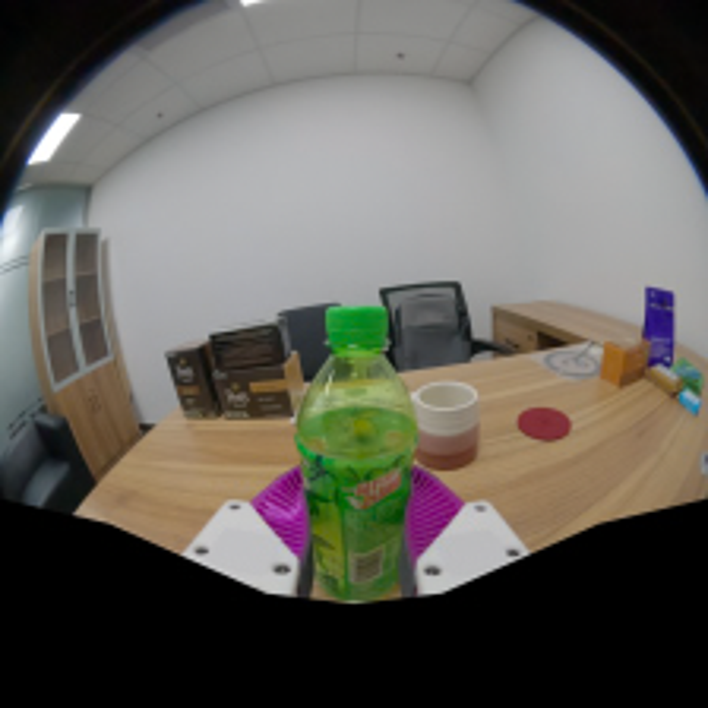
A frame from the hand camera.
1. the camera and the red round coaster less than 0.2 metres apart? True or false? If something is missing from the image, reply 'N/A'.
False.
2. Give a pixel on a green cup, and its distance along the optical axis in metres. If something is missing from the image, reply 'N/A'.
N/A
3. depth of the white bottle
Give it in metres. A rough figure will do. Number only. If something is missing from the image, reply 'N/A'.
N/A
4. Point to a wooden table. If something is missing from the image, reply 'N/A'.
(570, 453)
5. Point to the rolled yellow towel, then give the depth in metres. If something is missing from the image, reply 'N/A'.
N/A
